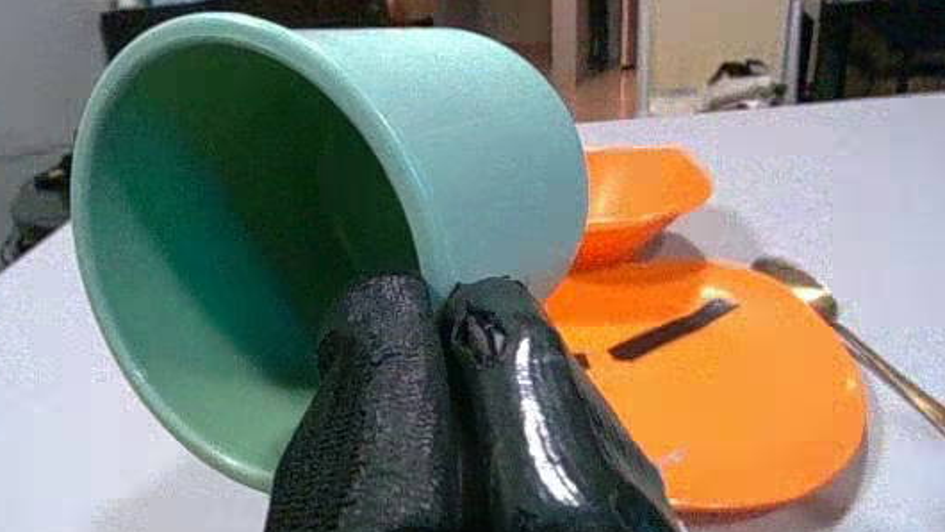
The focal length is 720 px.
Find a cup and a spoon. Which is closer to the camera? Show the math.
Cup: at (266, 165), depth ≈ 16.2 cm
Spoon: at (806, 286), depth ≈ 45.6 cm
Compare the depths: 16.2 < 45.6
Closer: cup
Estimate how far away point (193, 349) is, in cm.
14.7
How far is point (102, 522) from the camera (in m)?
0.343
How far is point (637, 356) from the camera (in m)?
0.409
